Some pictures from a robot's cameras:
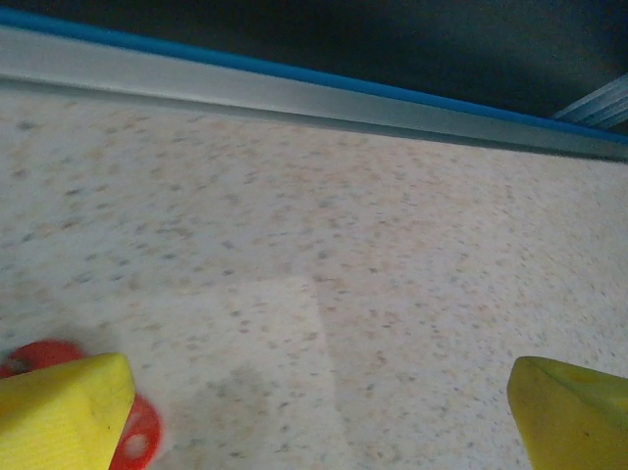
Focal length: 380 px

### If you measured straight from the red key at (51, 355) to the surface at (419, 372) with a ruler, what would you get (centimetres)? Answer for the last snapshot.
14.6 cm.

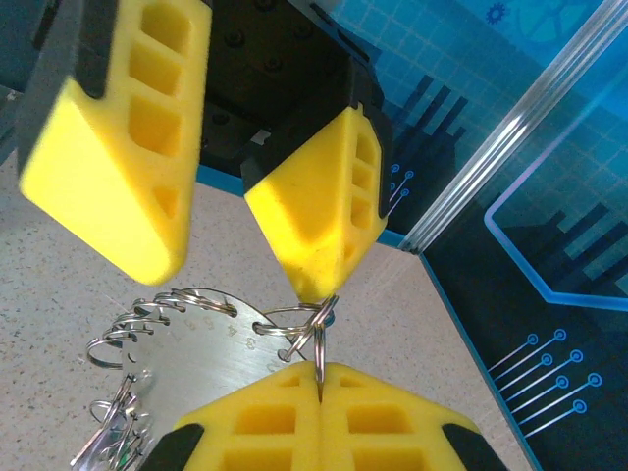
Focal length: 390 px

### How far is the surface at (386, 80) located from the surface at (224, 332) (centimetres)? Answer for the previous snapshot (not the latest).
18.9 cm.

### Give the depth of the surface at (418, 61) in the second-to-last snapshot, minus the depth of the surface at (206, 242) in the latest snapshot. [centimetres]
-28.9 cm.

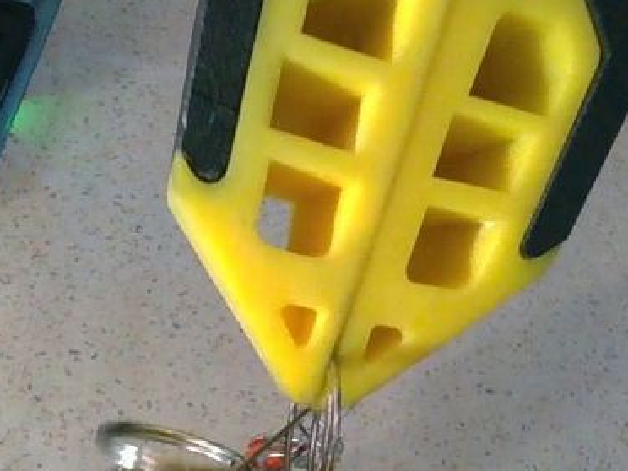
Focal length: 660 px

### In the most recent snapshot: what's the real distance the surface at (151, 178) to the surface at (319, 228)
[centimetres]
34.5 cm.

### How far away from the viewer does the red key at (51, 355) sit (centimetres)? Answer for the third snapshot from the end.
10.6 cm.

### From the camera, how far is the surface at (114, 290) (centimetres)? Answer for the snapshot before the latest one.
39.8 cm.

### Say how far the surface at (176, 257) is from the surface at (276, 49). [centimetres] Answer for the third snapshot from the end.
12.4 cm.

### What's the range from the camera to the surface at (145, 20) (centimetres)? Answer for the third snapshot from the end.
16.1 cm.

